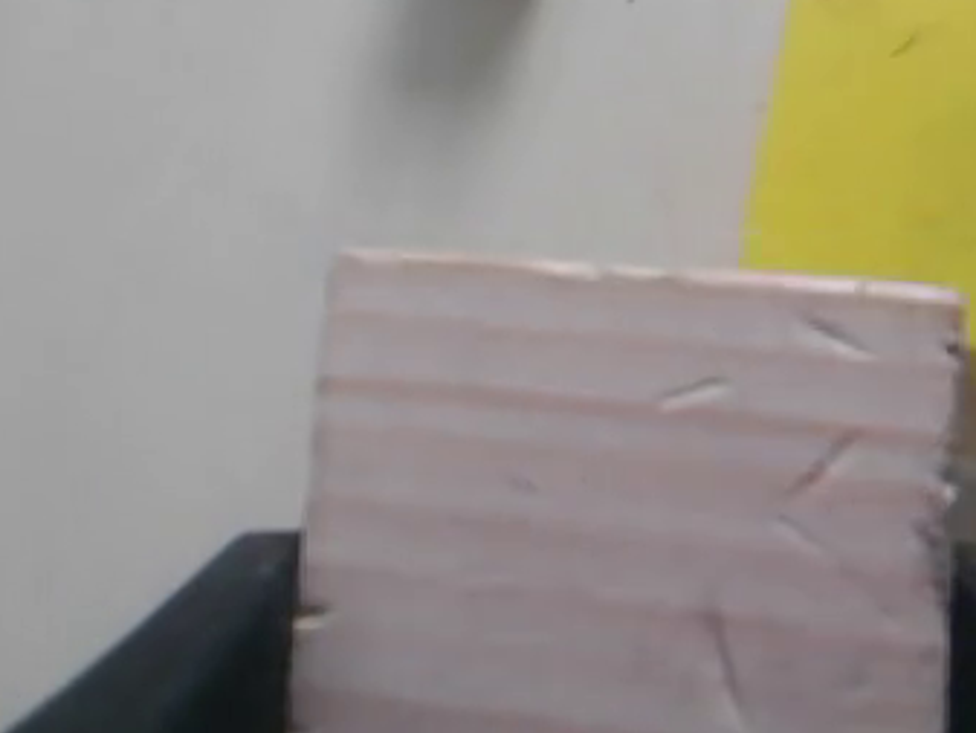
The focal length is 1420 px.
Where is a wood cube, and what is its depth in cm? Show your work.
Position in the image: (618, 647)
Opposite edges: (302, 574), (946, 622)
Size in pixels = √((946 − 302)² + (622 − 574)²) = 646 px
Real size ≈ 4.6 cm
Distance = focal length × real size ÷ size in pixels = 1420 × 4.6 ÷ 646 = 10.1 cm
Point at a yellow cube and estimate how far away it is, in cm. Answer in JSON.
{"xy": [965, 131], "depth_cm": 21.7}
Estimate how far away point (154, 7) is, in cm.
40.7
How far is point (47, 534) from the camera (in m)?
0.39
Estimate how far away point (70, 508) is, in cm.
38.5
